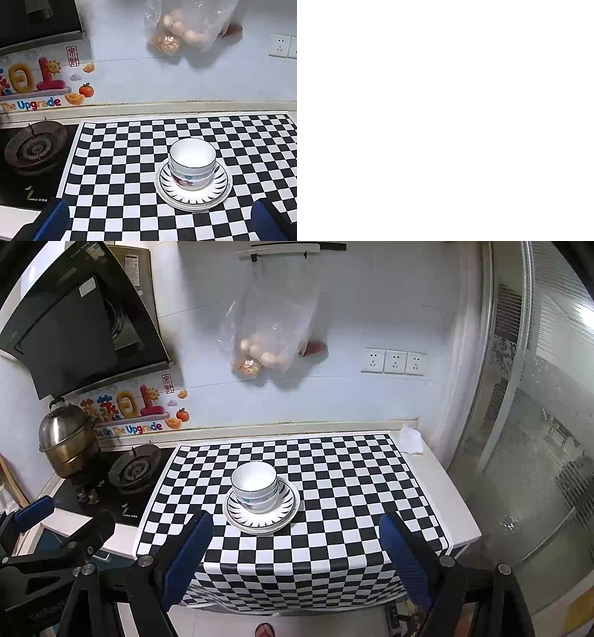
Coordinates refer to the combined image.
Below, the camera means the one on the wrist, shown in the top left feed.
depth from camera for the gas hob at x=34, y=143
Round it. Spell it out. thirty inches
depth from camera for the checkered cloth at x=121, y=178
Round it. Spell it out. twenty-five inches
depth from camera for point x=196, y=205
Round it. Spell it out. twenty inches
depth from camera for point x=187, y=41
Round it. Spell it out. twenty-six inches
depth from camera for point x=100, y=94
Round it. Spell it out. thirty-five inches
